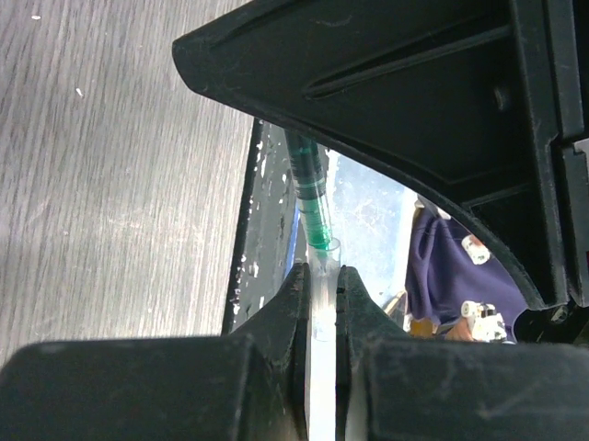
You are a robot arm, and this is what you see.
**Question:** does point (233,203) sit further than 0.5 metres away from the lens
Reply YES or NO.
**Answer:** NO

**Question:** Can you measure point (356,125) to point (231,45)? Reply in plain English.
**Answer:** In the real scene, point (356,125) and point (231,45) are separated by 0.036 metres, point to point.

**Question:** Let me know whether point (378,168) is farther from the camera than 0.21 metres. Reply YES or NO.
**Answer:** NO

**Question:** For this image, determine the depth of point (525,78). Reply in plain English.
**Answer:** The range from the camera to point (525,78) is 0.074 metres.

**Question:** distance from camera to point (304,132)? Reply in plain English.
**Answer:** Relative to the camera, point (304,132) sits at a depth of 0.104 metres.

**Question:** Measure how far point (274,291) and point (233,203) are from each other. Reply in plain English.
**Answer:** The distance from point (274,291) to point (233,203) is 0.084 metres.

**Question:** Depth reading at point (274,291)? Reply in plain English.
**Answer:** The picture puts point (274,291) at a depth of 0.284 metres.

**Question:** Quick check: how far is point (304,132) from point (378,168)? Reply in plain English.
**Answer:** A straight line from point (304,132) to point (378,168) would be 0.021 metres long.

